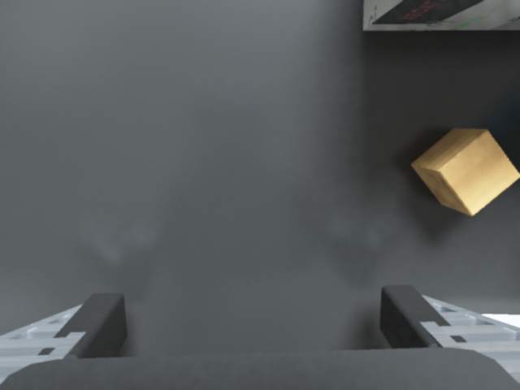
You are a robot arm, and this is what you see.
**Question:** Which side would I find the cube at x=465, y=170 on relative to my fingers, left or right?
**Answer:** right

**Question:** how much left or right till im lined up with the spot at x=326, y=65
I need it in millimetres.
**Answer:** 21 right

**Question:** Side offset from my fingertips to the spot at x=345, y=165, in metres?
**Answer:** 0.03 right

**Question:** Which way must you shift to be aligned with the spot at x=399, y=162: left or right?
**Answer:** right

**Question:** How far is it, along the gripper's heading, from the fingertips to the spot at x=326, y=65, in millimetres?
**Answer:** 14

